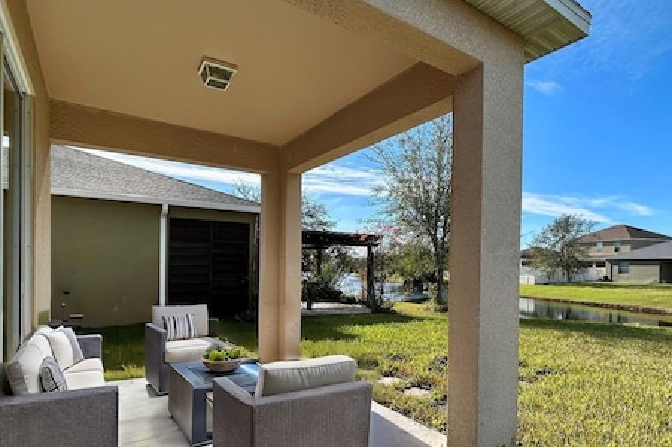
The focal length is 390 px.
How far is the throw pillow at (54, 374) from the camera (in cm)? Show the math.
Edges: (49, 356), (49, 392)
Actual size ~ 23.1 cm
Apparent size = 392 - 356 = 36 px
Depth = focal length * actual size / apparent size = 390 * 23.1 / 36 = 250.2 cm
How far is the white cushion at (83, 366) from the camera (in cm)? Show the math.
Edges: (63, 369), (103, 368)
Actual size ~ 40.6 cm
Apparent size = sqrt((103 - 63)**2 + (369 - 368)**2) = 40 px
Depth = focal length * actual size / apparent size = 390 * 40.6 / 40 = 395.9 cm
